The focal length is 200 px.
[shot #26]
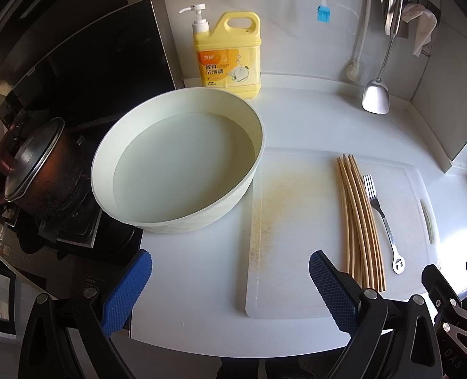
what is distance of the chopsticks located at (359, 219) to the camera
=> 9.7 inches
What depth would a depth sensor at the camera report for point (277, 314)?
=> 8.1 inches
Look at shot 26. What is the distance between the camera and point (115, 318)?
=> 2.3 inches
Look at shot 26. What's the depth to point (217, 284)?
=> 9.3 inches
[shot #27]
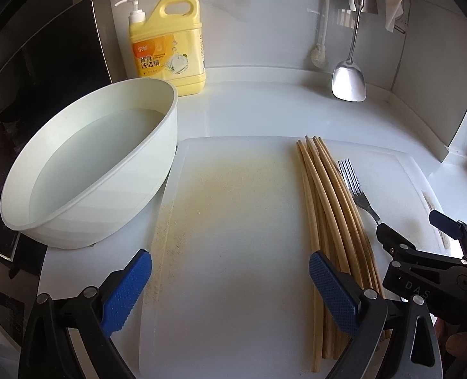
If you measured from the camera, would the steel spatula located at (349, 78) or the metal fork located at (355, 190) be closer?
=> the metal fork
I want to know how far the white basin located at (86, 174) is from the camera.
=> 7.9 inches
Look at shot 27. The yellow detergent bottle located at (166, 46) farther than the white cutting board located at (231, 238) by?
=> 4.3 inches
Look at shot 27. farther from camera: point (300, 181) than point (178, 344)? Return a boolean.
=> true
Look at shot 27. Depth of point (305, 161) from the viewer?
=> 8.3 inches
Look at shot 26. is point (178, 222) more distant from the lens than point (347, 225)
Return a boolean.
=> false
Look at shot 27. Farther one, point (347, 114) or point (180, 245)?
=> point (347, 114)
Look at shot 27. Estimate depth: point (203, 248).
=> 6.2 inches
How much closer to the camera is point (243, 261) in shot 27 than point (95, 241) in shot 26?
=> 5.2 inches
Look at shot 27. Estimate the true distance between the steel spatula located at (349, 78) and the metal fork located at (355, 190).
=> 12.2 inches
